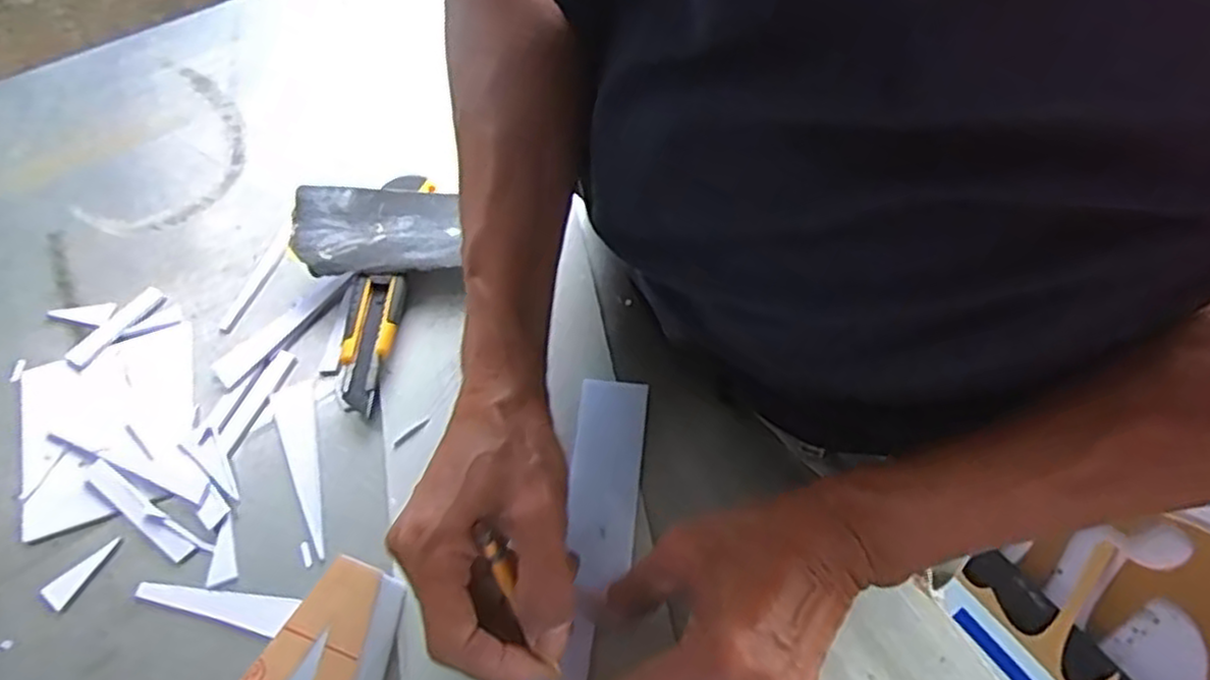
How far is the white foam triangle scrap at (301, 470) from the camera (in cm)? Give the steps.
Endpoints: (308, 379), (320, 560)
Physical span ≈ 10.4 cm
Span in pixels = √((320 - 308)² + (560 - 379)²) = 181 px
Focal length ≈ 740 px
Distance from the camera = focal length · physical span / span in pixels = 740 · 10.4 / 181 = 42.5 cm
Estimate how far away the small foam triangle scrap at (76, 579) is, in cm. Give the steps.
Endpoints: (42, 598), (122, 540)
Physical span ≈ 5.2 cm
Span in pixels = √((122 - 42)² + (598 - 540)²) = 99 px
Distance from the camera = focal length · physical span / span in pixels = 740 · 5.2 / 99 = 38.9 cm
